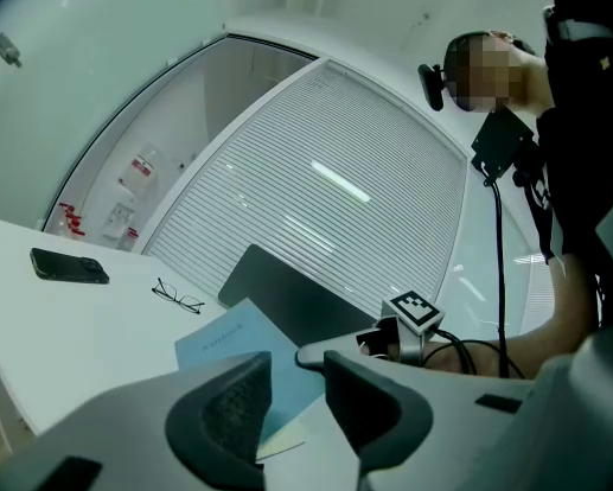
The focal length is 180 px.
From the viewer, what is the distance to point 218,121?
192.3cm

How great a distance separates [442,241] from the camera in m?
0.842

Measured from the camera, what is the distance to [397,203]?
0.825 metres

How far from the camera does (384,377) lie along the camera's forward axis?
0.202 ft

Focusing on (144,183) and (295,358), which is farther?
(144,183)

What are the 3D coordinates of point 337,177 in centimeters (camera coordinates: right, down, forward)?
(14.0, -31.2, 79.1)

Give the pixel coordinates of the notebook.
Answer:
(234, 342)

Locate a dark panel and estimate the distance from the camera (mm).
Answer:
(289, 297), 599 mm

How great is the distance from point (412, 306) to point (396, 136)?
1.099m

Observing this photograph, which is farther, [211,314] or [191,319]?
[211,314]

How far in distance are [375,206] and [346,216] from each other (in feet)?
0.515

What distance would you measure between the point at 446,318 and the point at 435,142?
1.123 m

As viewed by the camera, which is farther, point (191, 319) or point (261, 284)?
point (261, 284)

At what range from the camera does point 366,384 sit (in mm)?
61

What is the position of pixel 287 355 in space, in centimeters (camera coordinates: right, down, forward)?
(-2.1, 12.4, 17.9)

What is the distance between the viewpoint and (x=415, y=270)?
2.541ft

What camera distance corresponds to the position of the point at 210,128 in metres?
1.893

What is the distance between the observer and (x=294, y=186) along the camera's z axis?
0.746m

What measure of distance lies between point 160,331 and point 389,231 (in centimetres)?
86.6
